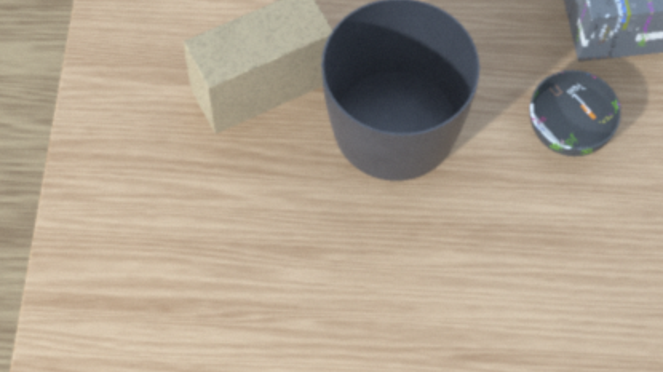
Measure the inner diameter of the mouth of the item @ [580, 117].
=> 2.6 inches
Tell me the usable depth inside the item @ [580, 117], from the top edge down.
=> 0.6 inches
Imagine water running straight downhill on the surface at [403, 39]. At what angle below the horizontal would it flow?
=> 84°
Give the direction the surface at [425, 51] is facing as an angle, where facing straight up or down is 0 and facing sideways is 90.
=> 83°
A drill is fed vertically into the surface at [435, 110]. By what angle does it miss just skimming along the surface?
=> 90°
